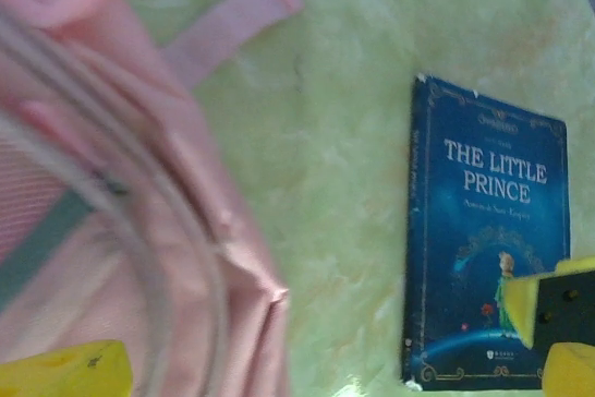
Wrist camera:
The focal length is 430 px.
From the camera's view, does the blue paperback add to the count of things on the gripper's left side?
A. no
B. yes
Answer: A.
After turning this image 90 degrees to the right, is the blue paperback in the top or bottom half?
A. top
B. bottom
Answer: B.
